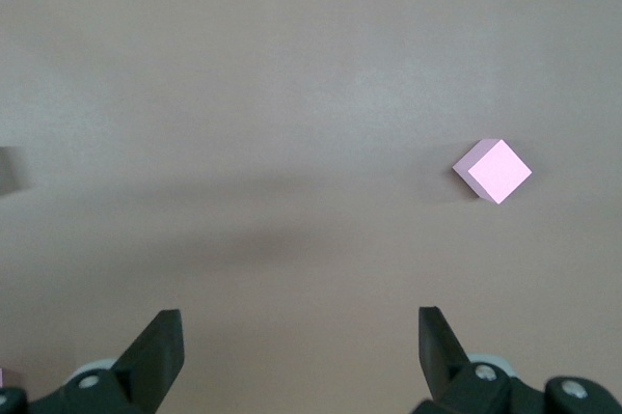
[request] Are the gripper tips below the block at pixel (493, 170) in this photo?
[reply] yes
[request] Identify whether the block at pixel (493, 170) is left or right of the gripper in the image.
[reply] right
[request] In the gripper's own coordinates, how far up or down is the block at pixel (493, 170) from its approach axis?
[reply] up: 14 mm
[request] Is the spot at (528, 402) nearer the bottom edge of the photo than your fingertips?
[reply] yes
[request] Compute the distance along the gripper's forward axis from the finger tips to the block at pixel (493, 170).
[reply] 346 mm
